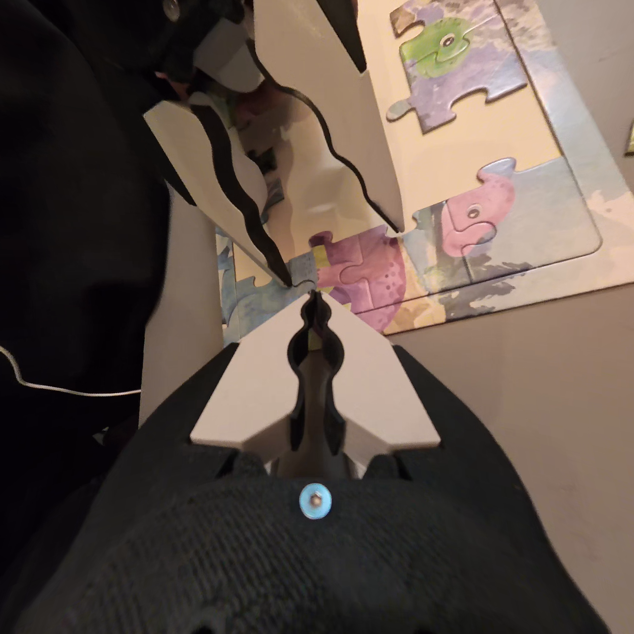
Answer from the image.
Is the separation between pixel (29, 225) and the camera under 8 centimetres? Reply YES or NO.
NO
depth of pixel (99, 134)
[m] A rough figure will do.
0.22 metres
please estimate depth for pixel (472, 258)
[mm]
126 millimetres
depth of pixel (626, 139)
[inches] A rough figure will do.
4 inches
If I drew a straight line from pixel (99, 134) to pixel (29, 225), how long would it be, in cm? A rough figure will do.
9 centimetres
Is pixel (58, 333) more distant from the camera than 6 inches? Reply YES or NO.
YES
